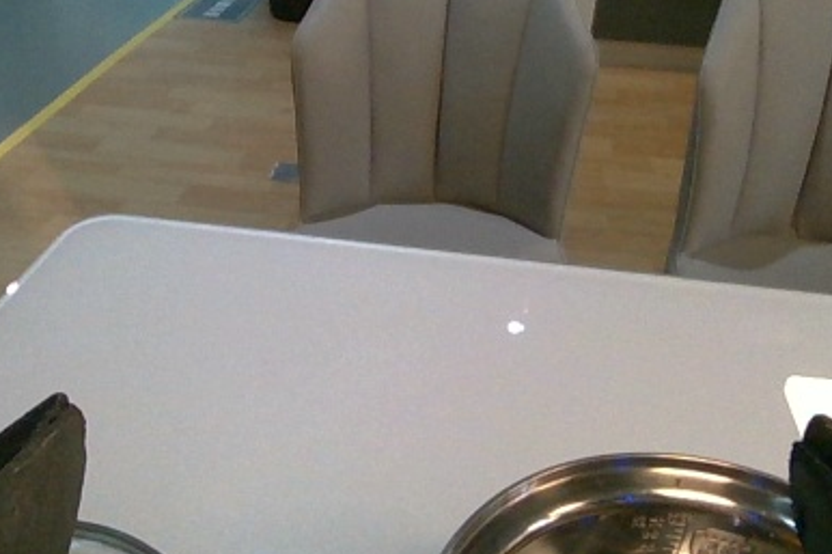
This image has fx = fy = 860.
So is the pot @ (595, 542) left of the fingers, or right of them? Right.
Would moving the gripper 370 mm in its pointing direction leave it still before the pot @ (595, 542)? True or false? False.
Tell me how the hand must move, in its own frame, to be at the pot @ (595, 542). Right: 100 mm / down: 237 mm / forward: 192 mm.
